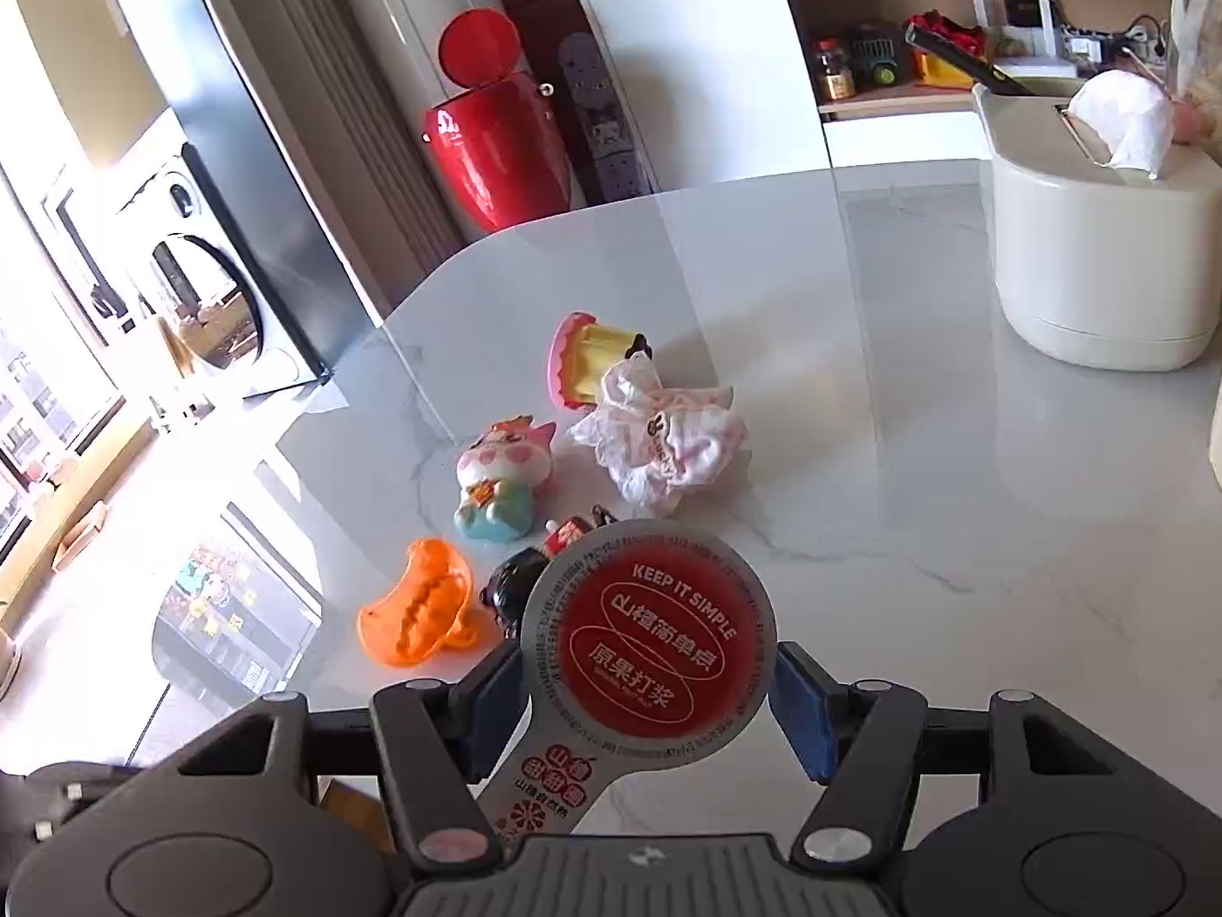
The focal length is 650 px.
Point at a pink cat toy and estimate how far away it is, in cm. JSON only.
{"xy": [499, 483], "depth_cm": 29.7}
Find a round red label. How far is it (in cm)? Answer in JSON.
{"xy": [651, 653], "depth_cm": 11.1}
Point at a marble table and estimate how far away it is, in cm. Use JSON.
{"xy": [944, 540], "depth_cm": 21.8}
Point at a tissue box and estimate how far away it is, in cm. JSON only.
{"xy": [1101, 261], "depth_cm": 21.2}
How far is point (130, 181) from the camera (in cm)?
121.2
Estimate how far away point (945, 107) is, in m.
1.117
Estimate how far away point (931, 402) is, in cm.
27.0
